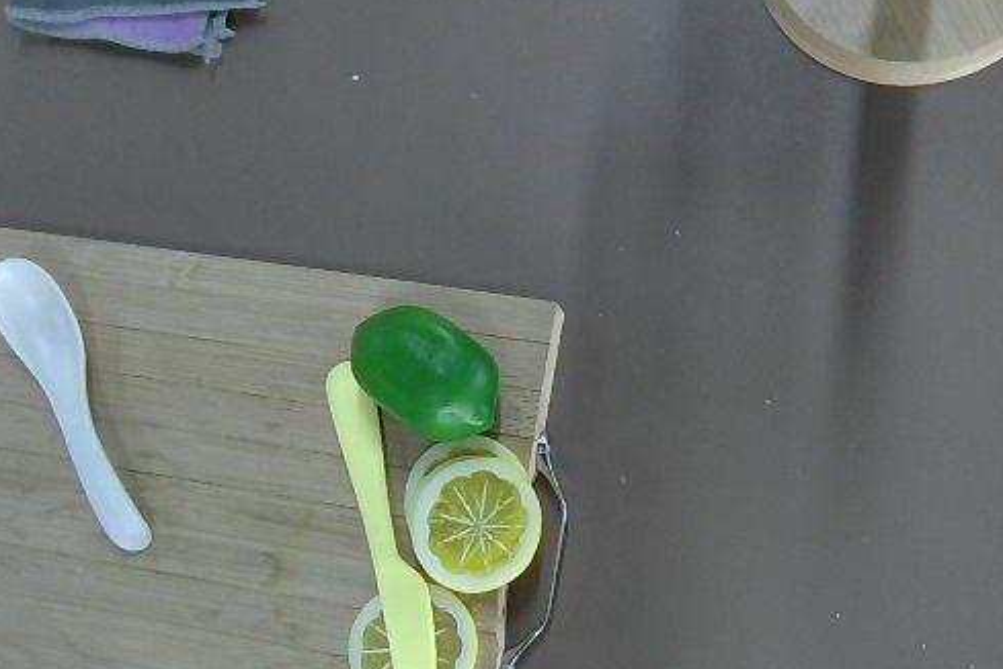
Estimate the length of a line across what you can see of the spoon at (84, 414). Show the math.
True size: about 14.8 cm
Endpoints: (4, 259), (150, 540)
Size in pixels = sqrt((150 - 4)^2 + (540 - 259)^2) = 317 px
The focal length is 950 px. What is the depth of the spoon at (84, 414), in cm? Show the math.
Distance = focal length * true size / size in pixels = 950 * 14.8 / 317 = 44.4 cm
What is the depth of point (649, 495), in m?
0.44
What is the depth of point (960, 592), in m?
0.42
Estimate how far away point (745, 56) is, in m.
0.45
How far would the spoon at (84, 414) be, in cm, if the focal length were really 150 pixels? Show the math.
Distance = focal length * true size / size in pixels = 150 * 14.8 / 317 = 7.0 cm
